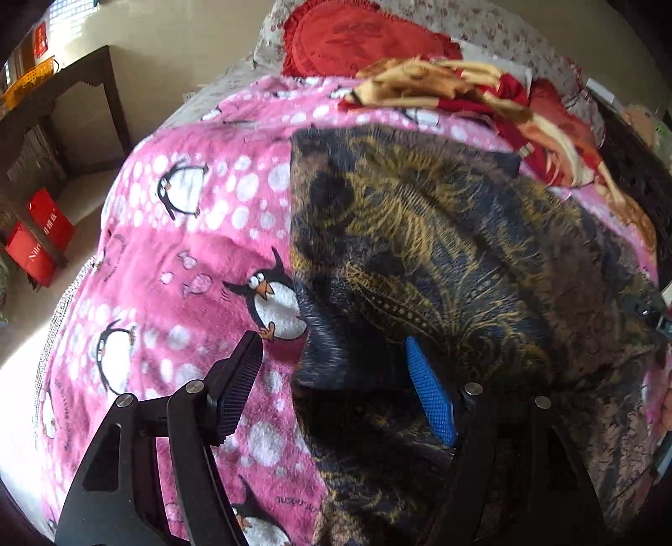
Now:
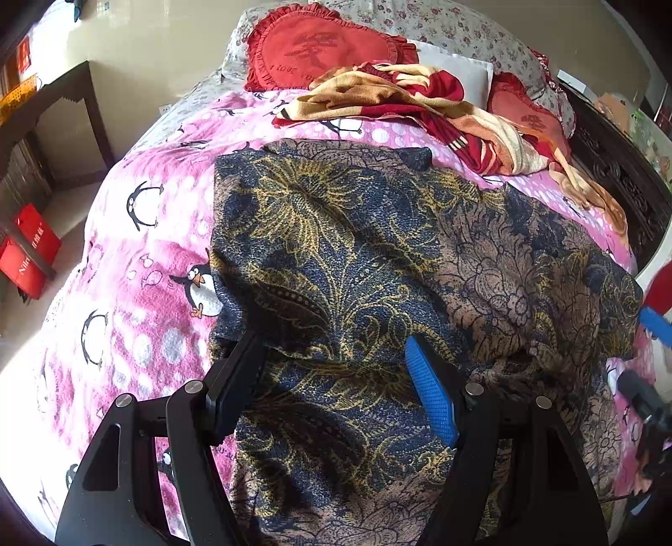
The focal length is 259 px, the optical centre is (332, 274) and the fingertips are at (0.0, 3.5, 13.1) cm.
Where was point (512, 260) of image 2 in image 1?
[589, 277]
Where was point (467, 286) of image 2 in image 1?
[560, 303]
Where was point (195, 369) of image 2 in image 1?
[265, 410]
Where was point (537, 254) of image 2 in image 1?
[606, 272]
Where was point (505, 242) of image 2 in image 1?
[584, 258]
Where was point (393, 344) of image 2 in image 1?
[505, 369]
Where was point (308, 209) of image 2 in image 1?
[424, 205]
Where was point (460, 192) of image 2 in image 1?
[549, 204]
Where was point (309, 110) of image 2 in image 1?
[383, 96]
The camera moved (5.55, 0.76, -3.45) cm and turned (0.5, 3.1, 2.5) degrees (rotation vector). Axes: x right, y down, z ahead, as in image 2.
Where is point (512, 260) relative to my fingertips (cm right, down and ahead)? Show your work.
Same point in image 1: (589, 277)
Lens distortion: too large to triangulate
Depth by eye ≈ 17.6 cm
Right of the camera ≈ 14.8 cm
Down from the camera ≈ -1.2 cm
Offset = (right, down, depth) − fingertips = (14.8, -1.2, 17.6) − (0.0, 3.5, 13.1) = (14.8, -4.7, 4.5) cm
Would closing now pinch that exact spot? no
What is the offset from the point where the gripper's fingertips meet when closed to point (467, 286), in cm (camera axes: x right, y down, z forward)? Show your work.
Same point in image 1: (560, 303)
Lens distortion: too large to triangulate
Depth by eye ≈ 16.2 cm
Right of the camera ≈ 9.3 cm
Down from the camera ≈ 0.8 cm
Offset = (right, down, depth) − fingertips = (9.3, 0.8, 16.2) − (0.0, 3.5, 13.1) = (9.3, -2.7, 3.1) cm
Would closing now pinch that exact spot? no
